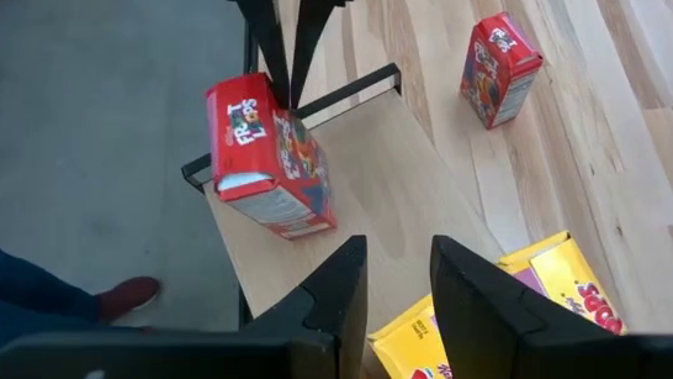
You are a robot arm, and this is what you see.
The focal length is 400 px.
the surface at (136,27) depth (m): 1.902
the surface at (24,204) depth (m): 1.640
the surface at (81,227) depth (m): 1.559
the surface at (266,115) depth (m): 0.225
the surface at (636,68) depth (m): 0.494
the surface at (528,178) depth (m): 0.466
